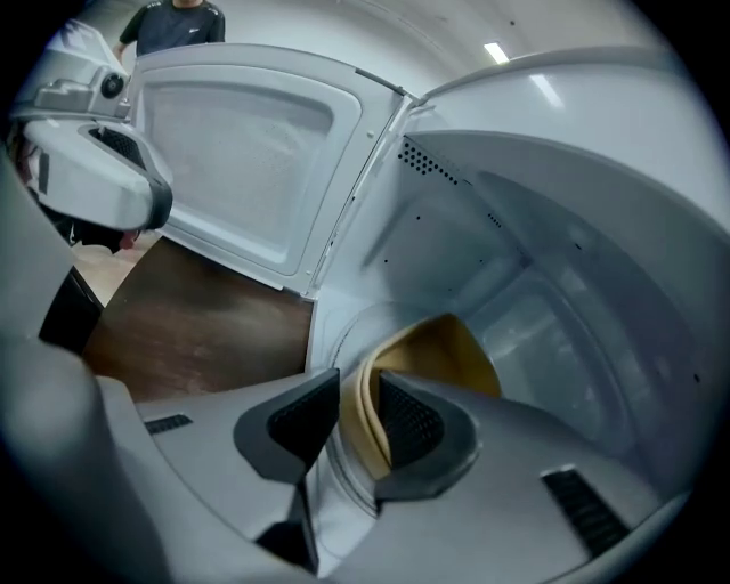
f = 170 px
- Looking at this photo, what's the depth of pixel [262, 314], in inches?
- The depth is 7.5 in.
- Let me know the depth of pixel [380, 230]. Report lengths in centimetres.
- I'd say 16.1 cm.
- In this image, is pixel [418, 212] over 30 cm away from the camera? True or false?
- False
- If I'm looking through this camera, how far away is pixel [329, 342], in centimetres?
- Roughly 16.4 cm.
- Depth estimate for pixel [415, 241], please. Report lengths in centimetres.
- Roughly 18.5 cm.
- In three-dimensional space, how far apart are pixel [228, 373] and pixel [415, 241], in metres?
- approx 0.238 m
